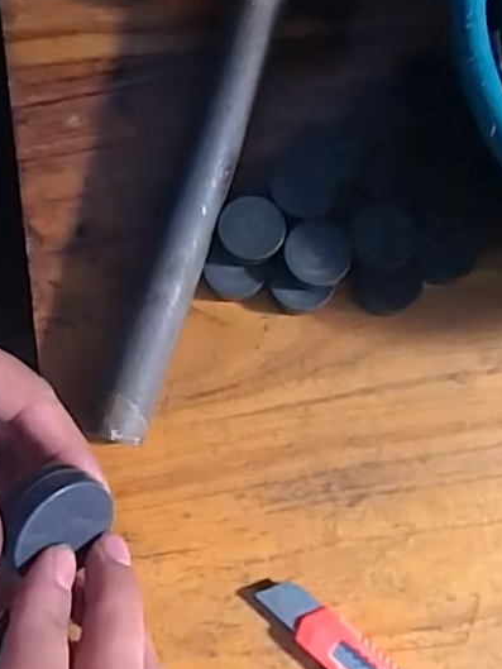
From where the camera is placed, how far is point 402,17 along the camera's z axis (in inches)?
15.79

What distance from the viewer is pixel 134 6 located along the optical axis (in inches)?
15.61

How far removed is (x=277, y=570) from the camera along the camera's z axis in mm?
344

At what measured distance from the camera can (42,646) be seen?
17.2 cm

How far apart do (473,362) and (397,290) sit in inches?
2.25

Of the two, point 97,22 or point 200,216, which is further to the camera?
point 97,22

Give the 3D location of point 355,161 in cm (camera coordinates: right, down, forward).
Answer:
(5.3, -8.9, 36.8)

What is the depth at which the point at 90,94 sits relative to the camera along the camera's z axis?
38.4 centimetres

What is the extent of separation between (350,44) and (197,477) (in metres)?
0.250

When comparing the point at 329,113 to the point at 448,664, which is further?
the point at 329,113

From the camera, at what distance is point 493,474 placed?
36.0cm

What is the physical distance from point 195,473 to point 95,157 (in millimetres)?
176

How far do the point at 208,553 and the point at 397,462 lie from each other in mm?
104

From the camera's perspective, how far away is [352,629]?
33.4 cm

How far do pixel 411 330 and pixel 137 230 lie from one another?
15.1 centimetres

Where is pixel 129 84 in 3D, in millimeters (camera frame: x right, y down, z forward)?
(-68, -139, 386)

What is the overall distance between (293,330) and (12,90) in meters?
0.205

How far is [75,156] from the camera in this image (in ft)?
1.236

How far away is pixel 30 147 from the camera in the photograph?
0.376 meters

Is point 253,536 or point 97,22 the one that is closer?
point 253,536

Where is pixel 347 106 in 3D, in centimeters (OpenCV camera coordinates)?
(5.1, -12.3, 38.6)
